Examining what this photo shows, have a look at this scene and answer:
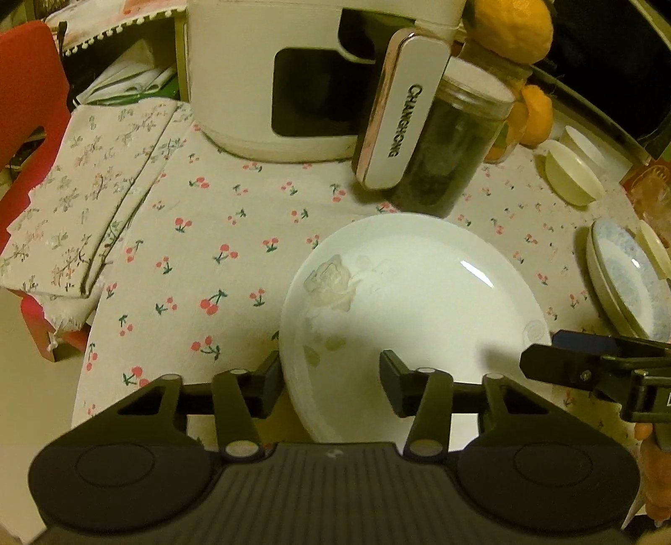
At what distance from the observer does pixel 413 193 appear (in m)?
0.222

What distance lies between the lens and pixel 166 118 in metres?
0.312

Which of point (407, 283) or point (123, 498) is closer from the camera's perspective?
point (123, 498)

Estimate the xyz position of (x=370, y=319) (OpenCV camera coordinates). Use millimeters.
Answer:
(23, 20, 185)

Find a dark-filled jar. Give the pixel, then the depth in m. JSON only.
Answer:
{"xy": [445, 142], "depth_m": 0.178}

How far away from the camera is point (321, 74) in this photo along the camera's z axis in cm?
17.0

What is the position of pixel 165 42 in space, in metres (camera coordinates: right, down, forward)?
(-0.313, -0.456, 0.387)

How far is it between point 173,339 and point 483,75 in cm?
26.9

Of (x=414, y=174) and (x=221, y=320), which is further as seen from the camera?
(x=414, y=174)

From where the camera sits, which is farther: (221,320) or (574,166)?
(574,166)

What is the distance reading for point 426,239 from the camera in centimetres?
20.4

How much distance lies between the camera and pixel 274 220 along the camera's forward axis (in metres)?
0.215

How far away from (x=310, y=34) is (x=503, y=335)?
0.227m

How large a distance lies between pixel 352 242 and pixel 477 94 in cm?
12.1

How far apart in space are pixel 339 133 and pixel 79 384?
0.835ft

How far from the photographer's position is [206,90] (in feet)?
0.623

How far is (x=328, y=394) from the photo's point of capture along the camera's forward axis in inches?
5.92

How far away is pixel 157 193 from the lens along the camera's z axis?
21.3cm
